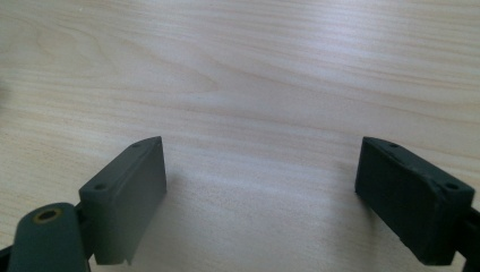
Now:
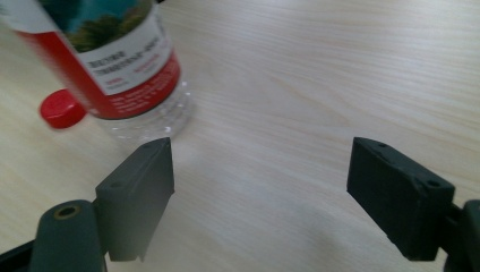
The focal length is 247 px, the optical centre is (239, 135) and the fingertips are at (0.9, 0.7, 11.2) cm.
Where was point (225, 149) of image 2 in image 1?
[48, 144]
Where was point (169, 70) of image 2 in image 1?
out of view
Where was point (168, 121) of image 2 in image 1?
out of view
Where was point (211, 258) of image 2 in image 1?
out of view
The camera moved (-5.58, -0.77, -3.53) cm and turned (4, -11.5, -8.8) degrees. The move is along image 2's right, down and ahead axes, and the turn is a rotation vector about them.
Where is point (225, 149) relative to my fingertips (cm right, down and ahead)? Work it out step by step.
In image 1: (48, 144)
Lens distortion: small
Without the rotation = (48, 144) rotated by (-4, 11.5, 8.8) degrees = (117, 137)
Disparity in x = 117 - 225 = -108 px
Pixels from centre = 117 - 239 = -122 px
Depth = (focal length × move right - pixels from centre × move ahead) / disparity = (247 × (-5.58) - (-122) × (-3.53)) / (-108) = (-1378.26 - 430.66) / (-108) = -1808.92 / (-108) = 16.7 cm
Right of the camera = (x - centre x) × depth / focal length = (225 - 239) × 16.7 / 247 = -0.9 cm
Down from the camera = (y - centre y) × depth / focal length = (149 - 135) × 16.7 / 247 = 0.9 cm
From the fingertips = (right, down, depth) - fingertips = (-0.9, 0.9, 16.7) - (0.9, 0.7, 11.2) = (-1.8, 0.2, 5.5) cm
Between the fingers? no
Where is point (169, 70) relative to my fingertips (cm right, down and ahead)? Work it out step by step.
In image 1: out of view, so can't triangulate
Depth ≈ 13.5 cm
Right of the camera = (x - centre x) × depth / focal length = (169 - 239) × 13.5 / 247 = -3.8 cm
Down from the camera = (y - centre y) × depth / focal length = (70 - 135) × 13.5 / 247 = -3.6 cm
From the fingertips = (right, down, depth) - fingertips = (-3.8, -3.6, 13.5) - (0.9, 0.7, 11.2) = (-4.7, -4.3, 2.3) cm
Between the fingers? no
